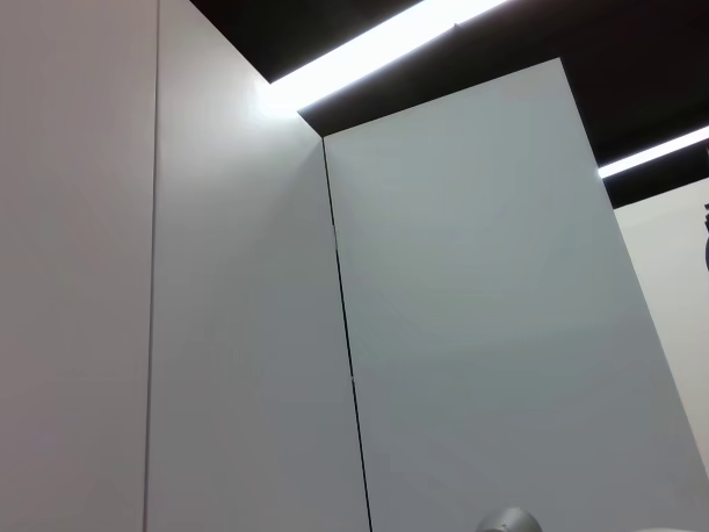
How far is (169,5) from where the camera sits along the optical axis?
2.862 ft

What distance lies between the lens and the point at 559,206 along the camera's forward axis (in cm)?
98.8

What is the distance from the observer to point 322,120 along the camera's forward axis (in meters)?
3.073

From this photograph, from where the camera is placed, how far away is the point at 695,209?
1793mm

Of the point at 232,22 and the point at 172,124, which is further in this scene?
the point at 232,22

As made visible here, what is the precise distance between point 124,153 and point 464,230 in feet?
1.735

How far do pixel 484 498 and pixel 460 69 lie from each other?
224.3 centimetres

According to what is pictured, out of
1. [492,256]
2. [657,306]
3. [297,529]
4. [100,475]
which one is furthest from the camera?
[657,306]

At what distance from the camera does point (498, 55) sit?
2.769m

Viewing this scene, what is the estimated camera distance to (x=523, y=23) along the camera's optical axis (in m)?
2.630

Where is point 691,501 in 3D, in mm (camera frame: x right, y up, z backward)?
(364, -255, -777)

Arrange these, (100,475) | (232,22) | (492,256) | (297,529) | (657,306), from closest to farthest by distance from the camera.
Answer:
(100,475)
(297,529)
(492,256)
(657,306)
(232,22)

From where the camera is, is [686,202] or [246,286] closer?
[246,286]

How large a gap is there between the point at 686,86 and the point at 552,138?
7.345 ft

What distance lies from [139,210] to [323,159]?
1.894 feet

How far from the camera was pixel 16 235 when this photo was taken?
0.521m

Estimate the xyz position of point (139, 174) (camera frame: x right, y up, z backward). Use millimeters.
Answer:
(-210, 89, -694)

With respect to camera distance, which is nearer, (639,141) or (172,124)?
(172,124)

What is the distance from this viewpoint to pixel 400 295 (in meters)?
1.050

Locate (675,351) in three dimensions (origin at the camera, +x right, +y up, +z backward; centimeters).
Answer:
(74.5, -19.8, -166.5)

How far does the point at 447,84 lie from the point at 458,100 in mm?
1830

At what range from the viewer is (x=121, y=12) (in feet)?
2.492

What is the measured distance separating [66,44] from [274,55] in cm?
230.1
